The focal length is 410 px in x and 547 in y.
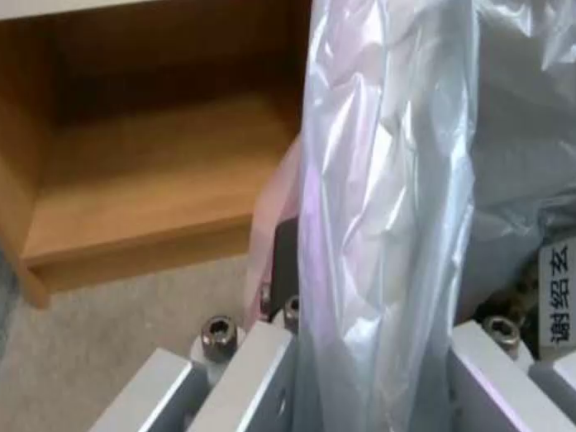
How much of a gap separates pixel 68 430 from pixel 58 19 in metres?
0.46

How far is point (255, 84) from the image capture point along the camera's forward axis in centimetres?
66.0

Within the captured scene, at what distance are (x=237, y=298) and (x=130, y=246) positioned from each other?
0.458ft

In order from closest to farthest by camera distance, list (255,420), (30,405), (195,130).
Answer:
(255,420) → (30,405) → (195,130)

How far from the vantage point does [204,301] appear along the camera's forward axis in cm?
52.0

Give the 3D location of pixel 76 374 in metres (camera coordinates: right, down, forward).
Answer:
(-0.244, 0.137, 0.472)

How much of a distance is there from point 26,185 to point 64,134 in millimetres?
117

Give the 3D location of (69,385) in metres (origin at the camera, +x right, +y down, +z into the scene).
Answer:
(-0.248, 0.144, 0.465)

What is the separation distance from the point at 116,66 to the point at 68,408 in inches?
16.67

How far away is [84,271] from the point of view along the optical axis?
0.52m

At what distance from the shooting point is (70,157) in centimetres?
57.1

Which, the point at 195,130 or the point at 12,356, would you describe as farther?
the point at 195,130

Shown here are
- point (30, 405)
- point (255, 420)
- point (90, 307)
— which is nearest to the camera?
point (255, 420)

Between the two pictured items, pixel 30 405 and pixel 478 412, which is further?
pixel 30 405

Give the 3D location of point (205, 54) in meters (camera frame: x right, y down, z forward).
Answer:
(-0.144, -0.211, 0.703)

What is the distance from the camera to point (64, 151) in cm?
57.8

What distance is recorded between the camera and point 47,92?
1.935 ft

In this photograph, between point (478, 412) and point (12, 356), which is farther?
point (12, 356)

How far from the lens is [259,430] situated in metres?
0.08

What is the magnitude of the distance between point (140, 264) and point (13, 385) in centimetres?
16.8

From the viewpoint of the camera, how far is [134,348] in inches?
19.14

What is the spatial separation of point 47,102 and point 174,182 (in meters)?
0.22

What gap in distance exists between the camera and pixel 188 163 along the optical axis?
0.56 meters
